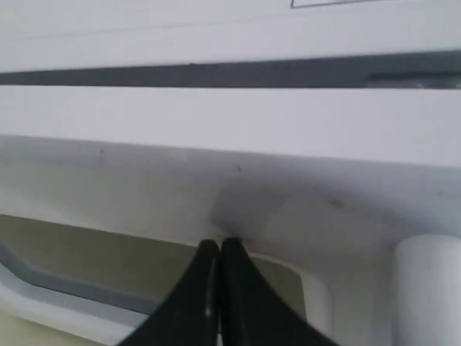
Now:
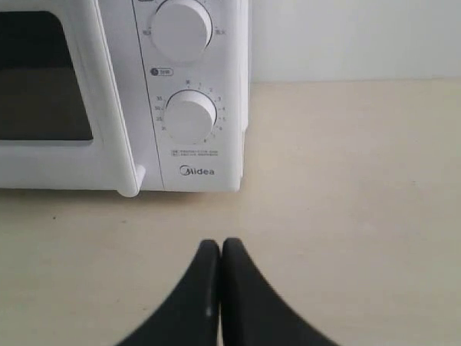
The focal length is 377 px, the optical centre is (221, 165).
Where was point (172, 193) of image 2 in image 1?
out of view
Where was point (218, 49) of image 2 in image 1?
out of view
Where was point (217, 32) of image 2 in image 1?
out of view
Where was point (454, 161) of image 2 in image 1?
out of view
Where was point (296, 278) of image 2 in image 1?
out of view
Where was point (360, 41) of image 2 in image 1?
out of view
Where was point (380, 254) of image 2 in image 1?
out of view
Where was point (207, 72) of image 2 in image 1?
out of view
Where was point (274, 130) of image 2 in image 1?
out of view
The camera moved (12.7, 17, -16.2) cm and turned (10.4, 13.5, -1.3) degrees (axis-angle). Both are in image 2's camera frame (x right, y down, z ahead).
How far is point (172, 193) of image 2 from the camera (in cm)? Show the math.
Match in image 1: out of view, so can't triangulate
Depth ≈ 42.0 cm
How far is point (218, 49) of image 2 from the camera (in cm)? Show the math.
Match in image 1: out of view, so can't triangulate
Depth ≈ 30.1 cm
